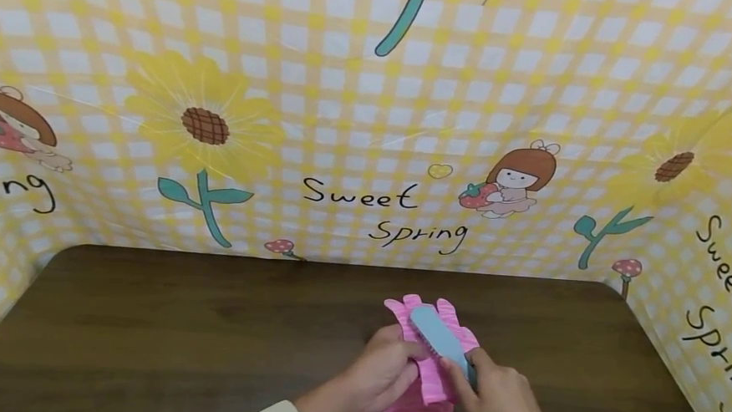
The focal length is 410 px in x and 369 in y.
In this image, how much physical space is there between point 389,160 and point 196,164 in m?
0.255

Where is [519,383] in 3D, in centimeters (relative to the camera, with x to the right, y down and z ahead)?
(15.9, 20.4, 42.6)

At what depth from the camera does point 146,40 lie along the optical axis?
0.405 meters

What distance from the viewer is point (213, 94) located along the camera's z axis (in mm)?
442

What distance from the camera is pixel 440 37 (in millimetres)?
385

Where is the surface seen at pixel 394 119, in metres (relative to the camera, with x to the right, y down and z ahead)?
(0.032, -0.107, 0.455)

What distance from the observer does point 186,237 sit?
2.086ft

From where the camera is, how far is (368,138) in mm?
476

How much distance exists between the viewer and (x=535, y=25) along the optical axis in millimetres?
391

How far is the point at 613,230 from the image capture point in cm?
66.3

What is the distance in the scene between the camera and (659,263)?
701 millimetres

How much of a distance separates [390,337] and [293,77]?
1.110 feet

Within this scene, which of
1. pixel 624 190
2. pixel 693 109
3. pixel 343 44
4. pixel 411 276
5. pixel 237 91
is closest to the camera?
pixel 343 44

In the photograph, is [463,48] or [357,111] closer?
[463,48]

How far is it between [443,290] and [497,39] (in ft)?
1.633

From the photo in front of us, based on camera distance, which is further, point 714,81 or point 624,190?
point 624,190

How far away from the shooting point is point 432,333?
1.624ft

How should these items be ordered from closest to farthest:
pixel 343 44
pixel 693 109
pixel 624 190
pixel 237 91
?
pixel 343 44
pixel 237 91
pixel 693 109
pixel 624 190

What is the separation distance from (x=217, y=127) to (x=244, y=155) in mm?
49

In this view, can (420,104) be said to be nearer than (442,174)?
Yes

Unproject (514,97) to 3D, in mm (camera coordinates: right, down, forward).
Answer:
(165, -134, 450)

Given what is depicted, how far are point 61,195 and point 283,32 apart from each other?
46.8 centimetres

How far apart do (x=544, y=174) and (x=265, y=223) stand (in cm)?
41.1
